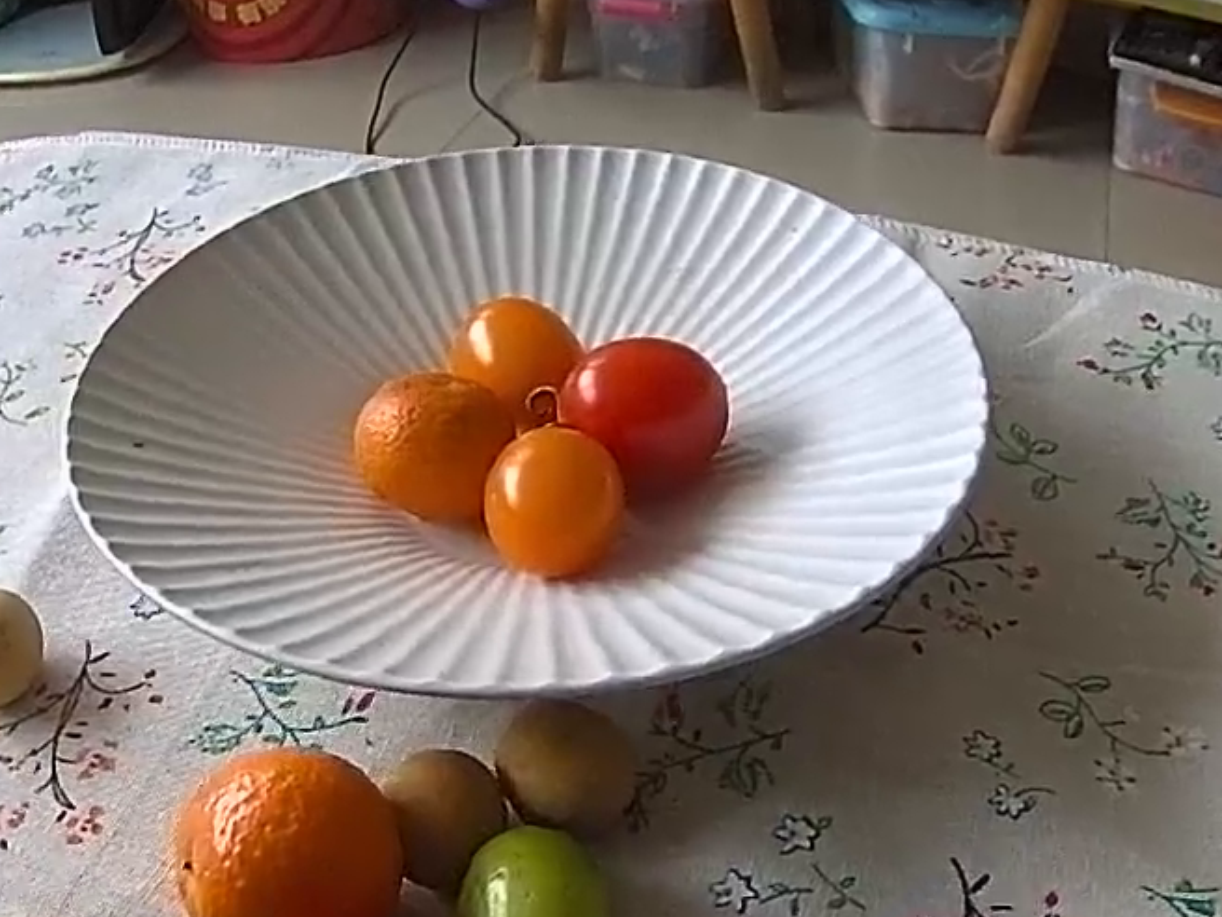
The orange tomato @ (552, 496) doesn't move. Which way, right or left, does the white ribbed plate @ (220, 394) need to travel in the image to reach it?
Answer: right
is a 0.01 m opening between the fingers too small for the orange tomato @ (552, 496)?
Answer: yes
